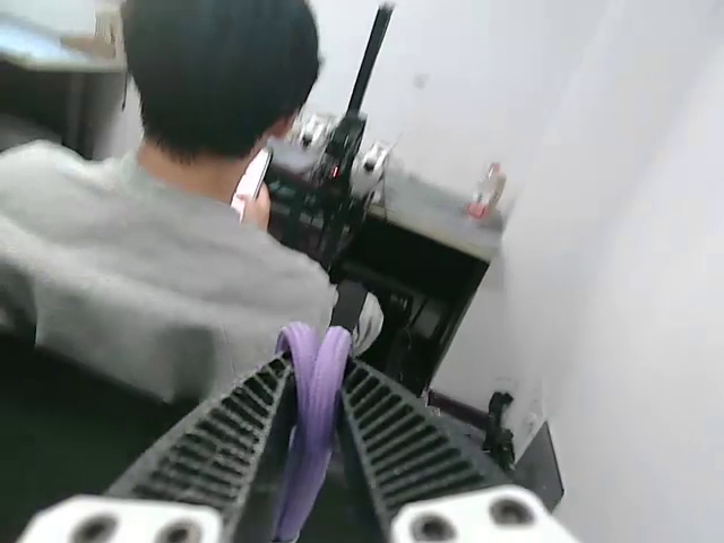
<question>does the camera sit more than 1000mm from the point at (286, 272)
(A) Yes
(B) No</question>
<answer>B</answer>
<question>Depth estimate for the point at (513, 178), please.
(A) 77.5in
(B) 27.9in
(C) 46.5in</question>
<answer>A</answer>
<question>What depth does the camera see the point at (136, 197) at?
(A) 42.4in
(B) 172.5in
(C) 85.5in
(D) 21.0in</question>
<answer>D</answer>
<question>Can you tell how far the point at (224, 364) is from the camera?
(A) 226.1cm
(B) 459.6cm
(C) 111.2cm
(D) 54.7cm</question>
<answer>D</answer>
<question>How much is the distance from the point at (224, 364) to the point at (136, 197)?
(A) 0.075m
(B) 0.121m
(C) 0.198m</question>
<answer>C</answer>
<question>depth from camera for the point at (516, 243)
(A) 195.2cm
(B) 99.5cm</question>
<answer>A</answer>
